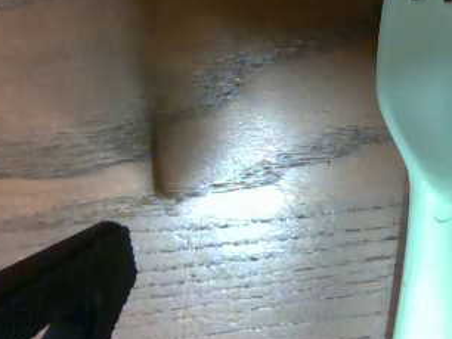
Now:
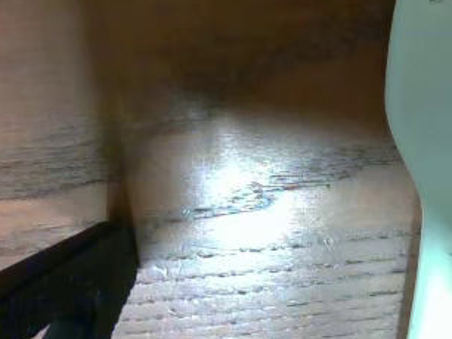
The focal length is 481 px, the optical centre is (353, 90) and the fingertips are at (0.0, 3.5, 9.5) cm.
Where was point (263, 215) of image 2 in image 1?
[272, 189]
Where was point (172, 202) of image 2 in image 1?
[192, 179]
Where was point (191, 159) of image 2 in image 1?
[209, 141]
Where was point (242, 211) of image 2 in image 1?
[254, 186]
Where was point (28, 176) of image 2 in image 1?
[67, 157]
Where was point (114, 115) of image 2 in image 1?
[143, 103]
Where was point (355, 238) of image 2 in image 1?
[353, 209]
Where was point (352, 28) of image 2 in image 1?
[347, 25]
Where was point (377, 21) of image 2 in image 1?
[369, 18]
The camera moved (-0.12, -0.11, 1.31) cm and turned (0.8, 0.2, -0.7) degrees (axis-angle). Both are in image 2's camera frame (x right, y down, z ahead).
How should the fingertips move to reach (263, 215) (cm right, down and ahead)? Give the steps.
Match in image 1: (272, 189)
Lens distortion: small
Corrected for the turn = (272, 189) rotated by (-0.8, -0.2, 0.7) degrees = (269, 195)
Parallax in y = 195 - 215 = -20 px
Pixels from centre = 195 - 90 = 105 px
Depth = (focal length * move down - pixels from centre * move ahead) / parallax = (481 * (-0.11) - 105 * 1.31) / (-20) = (-52.91 - 137.55) / (-20) = -190.46 / (-20) = 9.5 cm
Right of the camera = (x - centre x) * depth / focal length = (263 - 353) * 9.5 / 481 = -1.8 cm
Down from the camera = (y - centre y) * depth / focal length = (215 - 90) * 9.5 / 481 = 2.5 cm
From the fingertips = (right, down, depth) - fingertips = (-1.8, 2.5, 9.5) - (0.0, 3.5, 9.5) = (-1.8, -1.0, 0.0) cm
Between the fingers? yes
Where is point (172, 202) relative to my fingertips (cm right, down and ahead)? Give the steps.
Match in image 1: (192, 179)
Lens distortion: small
Corrected for the turn = (192, 179) rotated by (-0.8, -0.2, 0.7) degrees = (189, 184)
Parallax in y = 184 - 202 = -18 px
Pixels from centre = 184 - 90 = 94 px
Depth = (focal length * move down - pixels from centre * move ahead) / parallax = (481 * (-0.11) - 94 * 1.31) / (-18) = (-52.91 - 123.14) / (-18) = -176.05 / (-18) = 9.8 cm
Right of the camera = (x - centre x) * depth / focal length = (172 - 353) * 9.8 / 481 = -3.7 cm
Down from the camera = (y - centre y) * depth / focal length = (202 - 90) * 9.8 / 481 = 2.3 cm
From the fingertips = (right, down, depth) - fingertips = (-3.7, 2.3, 9.8) - (0.0, 3.5, 9.5) = (-3.7, -1.2, 0.3) cm
Between the fingers? maybe
